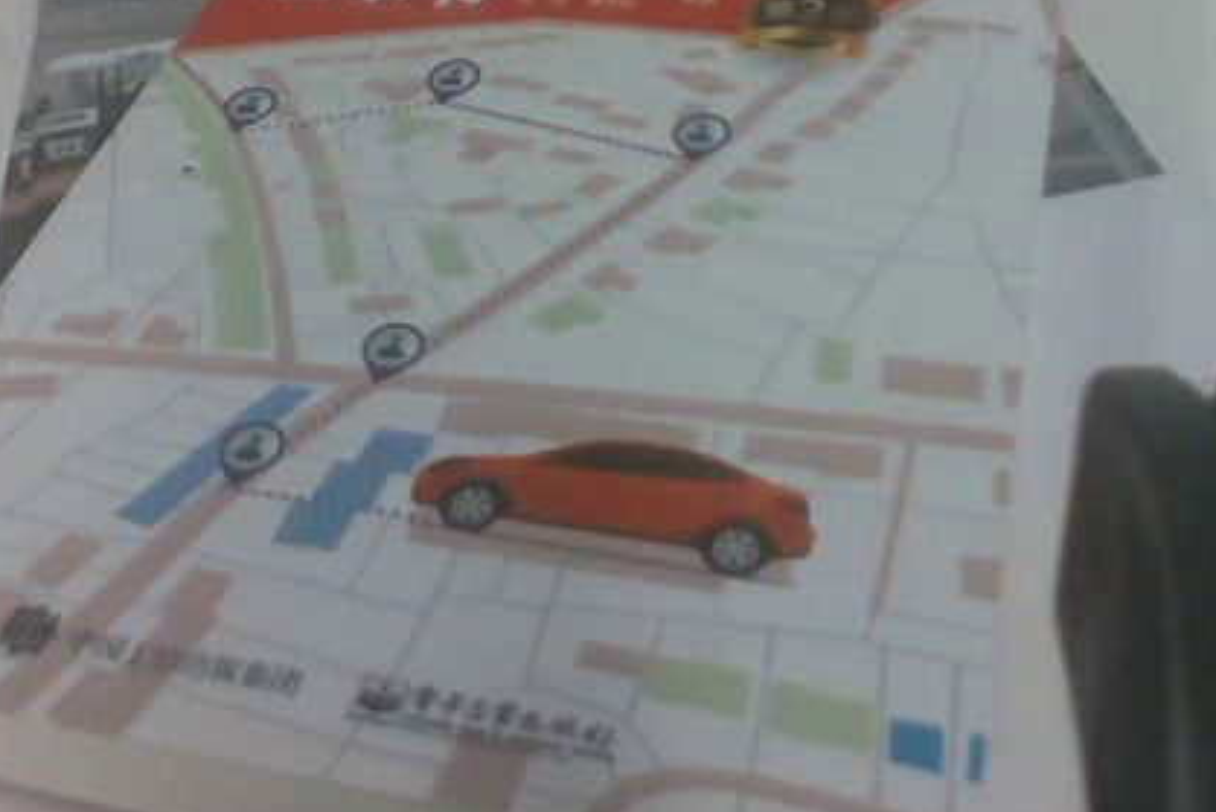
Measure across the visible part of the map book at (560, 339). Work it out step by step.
Actual size ≈ 17.7 cm
Edge pixels: (0, 290), (1026, 380)
Apparent size = √((1026 − 0)² + (380 − 290)²) = 1030 px
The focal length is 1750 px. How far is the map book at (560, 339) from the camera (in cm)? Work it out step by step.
Depth = focal length × actual size ÷ apparent size = 1750 × 17.7 ÷ 1030 = 30.1 cm
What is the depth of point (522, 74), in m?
0.35
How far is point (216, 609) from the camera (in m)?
0.26
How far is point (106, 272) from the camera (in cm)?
31.7
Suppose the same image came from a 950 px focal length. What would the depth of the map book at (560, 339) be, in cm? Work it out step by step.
Depth = focal length × actual size ÷ apparent size = 950 × 17.7 ÷ 1030 = 16.3 cm
